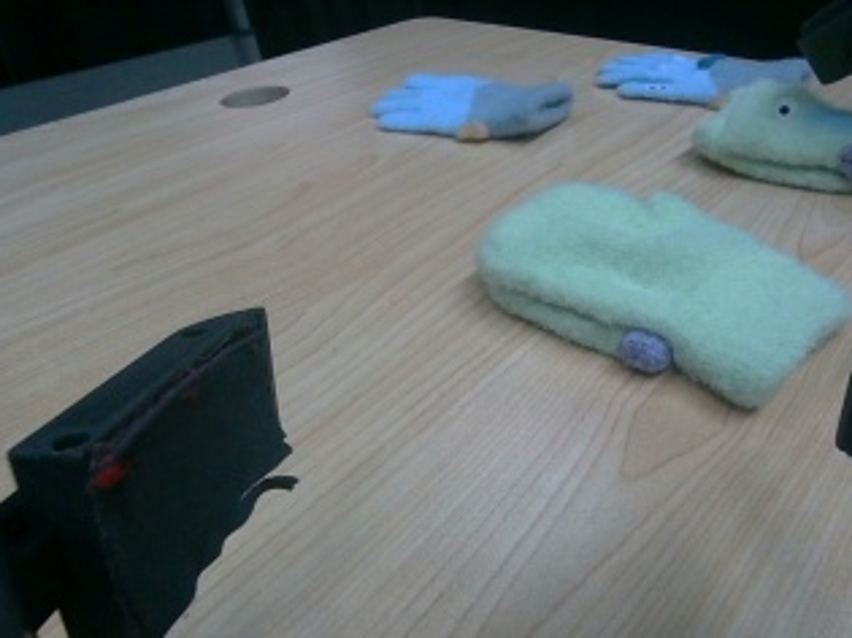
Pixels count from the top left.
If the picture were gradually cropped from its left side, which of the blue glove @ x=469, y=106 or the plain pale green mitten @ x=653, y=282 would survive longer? The plain pale green mitten.
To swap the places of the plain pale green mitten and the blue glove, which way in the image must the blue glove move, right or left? Right.
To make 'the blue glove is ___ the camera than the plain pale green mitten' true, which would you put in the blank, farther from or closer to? Farther from.
